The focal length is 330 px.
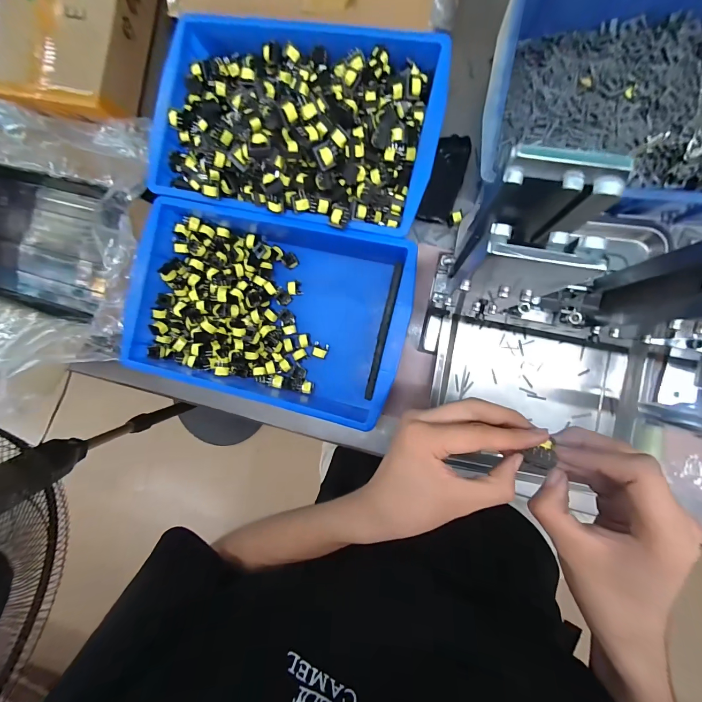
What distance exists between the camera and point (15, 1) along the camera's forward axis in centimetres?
48.0

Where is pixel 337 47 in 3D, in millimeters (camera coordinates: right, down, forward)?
(-17, -382, 414)

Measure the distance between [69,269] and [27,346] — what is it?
16.9cm

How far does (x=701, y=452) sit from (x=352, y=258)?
1.703 ft

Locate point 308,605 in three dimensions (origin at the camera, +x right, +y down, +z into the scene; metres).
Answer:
(-0.046, 0.277, 0.357)

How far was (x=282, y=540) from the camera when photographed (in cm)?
32.6

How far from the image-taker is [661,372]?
16.10 inches

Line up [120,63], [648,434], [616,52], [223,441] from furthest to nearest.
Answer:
[223,441] → [120,63] → [616,52] → [648,434]

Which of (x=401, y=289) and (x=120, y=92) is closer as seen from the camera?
(x=401, y=289)

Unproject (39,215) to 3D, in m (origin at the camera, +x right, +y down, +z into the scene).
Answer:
(-0.540, -0.235, 0.569)

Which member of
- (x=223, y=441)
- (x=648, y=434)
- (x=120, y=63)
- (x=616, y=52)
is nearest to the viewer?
(x=648, y=434)

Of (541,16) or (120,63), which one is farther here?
(120,63)

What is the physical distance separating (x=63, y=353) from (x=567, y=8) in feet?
2.452

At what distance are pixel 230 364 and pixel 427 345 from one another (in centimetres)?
27.2

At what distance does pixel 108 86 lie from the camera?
0.472 m

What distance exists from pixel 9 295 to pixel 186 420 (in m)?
0.803

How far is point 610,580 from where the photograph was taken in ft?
0.679

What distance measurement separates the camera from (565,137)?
39.6 centimetres

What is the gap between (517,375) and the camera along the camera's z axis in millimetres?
441

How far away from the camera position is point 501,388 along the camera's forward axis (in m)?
0.444

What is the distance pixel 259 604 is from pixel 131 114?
70.1 cm

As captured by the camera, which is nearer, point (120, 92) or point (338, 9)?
point (338, 9)

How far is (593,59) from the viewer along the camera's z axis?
0.392m
